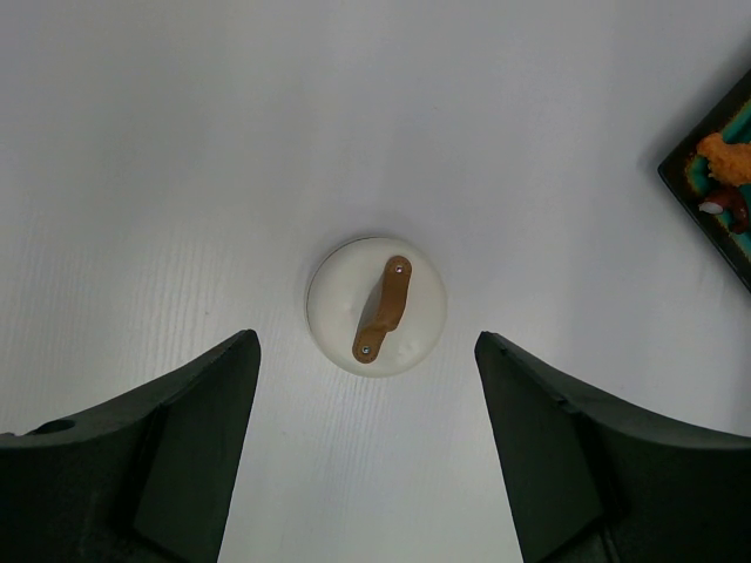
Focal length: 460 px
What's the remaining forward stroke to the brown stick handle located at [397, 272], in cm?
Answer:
It's 14.1 cm.
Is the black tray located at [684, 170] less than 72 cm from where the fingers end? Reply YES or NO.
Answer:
YES
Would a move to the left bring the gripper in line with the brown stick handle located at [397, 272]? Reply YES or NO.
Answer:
NO
